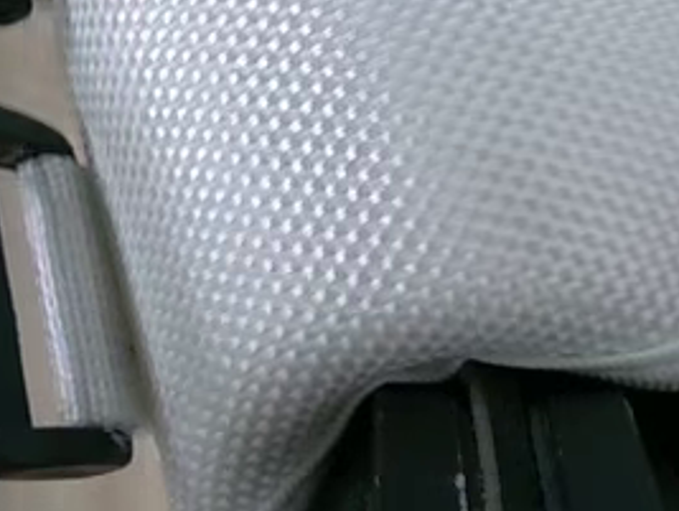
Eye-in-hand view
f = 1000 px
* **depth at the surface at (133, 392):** 3.4 inches
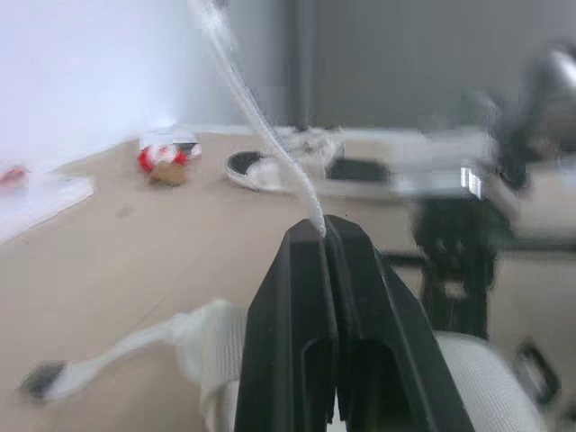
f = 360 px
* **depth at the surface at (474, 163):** 7.2 inches
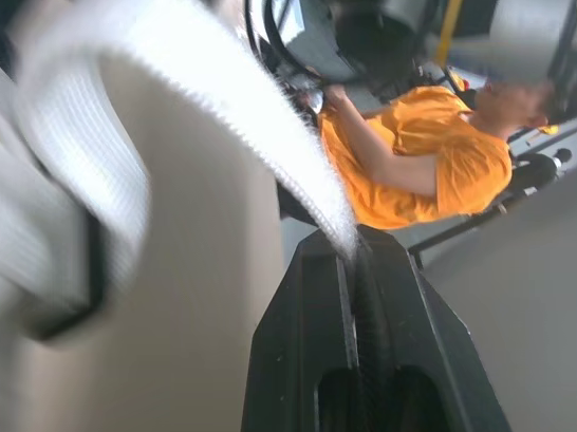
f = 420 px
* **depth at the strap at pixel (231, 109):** 2.3 inches
